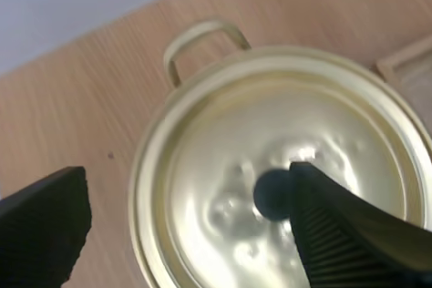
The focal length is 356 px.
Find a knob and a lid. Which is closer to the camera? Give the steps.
Knob: pixel (271, 195), depth ≈ 16.9 cm
Lid: pixel (343, 122), depth ≈ 20.3 cm
Depths: 16.9 < 20.3
Closer: knob
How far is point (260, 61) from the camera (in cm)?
21.6
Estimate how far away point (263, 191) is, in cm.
17.1
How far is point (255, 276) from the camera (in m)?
0.186
